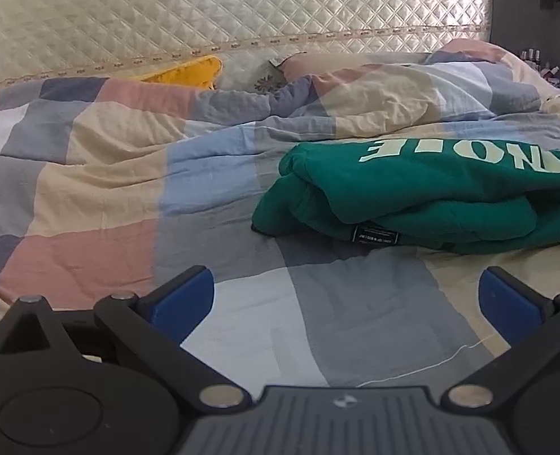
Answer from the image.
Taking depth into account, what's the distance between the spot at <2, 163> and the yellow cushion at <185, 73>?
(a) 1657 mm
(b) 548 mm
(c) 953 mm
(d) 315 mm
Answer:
b
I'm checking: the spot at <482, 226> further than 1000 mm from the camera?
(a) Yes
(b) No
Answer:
b
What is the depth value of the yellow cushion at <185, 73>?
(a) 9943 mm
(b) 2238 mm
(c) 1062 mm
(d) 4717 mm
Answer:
c
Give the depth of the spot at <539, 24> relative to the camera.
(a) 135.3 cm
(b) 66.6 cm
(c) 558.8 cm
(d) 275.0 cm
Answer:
a
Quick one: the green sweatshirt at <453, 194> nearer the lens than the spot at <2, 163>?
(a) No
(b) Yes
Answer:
b
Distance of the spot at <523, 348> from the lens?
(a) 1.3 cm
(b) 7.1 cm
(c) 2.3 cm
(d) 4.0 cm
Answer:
b
